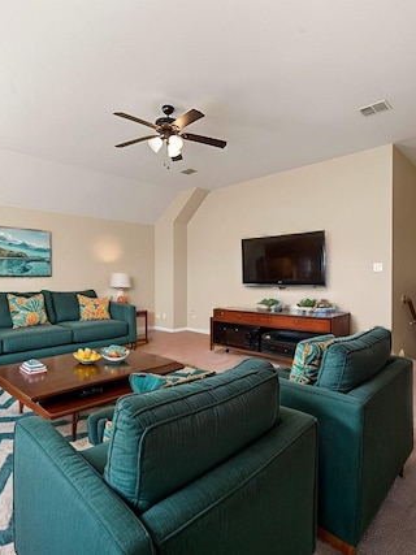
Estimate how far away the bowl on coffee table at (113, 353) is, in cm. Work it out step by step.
Endpoints: (100, 351), (129, 354)
Real size ≈ 25.7 cm
Size in the image = √((129 - 100)² + (354 - 351)²) = 29 px
Focal length ≈ 350 px
Depth = focal length × real size / size in the image = 350 × 25.7 / 29 = 310.2 cm
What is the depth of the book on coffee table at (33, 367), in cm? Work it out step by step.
Endpoints: (20, 369), (45, 365)
Real size ≈ 20.3 cm
Size in the image = √((45 - 20)² + (369 - 365)²) = 25 px
Depth = focal length × real size / size in the image = 350 × 20.3 / 25 = 284.2 cm
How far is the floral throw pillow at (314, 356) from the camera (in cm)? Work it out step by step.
Endpoints: (325, 334), (302, 384)
Real size ≈ 26.2 cm
Size in the image = √((325 - 302)² + (384 - 334)²) = 55 px
Depth = focal length × real size / size in the image = 350 × 26.2 / 55 = 166.7 cm
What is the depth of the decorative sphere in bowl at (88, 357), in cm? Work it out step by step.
Endpoints: (73, 357), (101, 354)
Real size ≈ 23.3 cm
Size in the image = √((101 - 73)² + (357 - 354)²) = 28 px
Depth = focal length × real size / size in the image = 350 × 23.3 / 28 = 291.2 cm
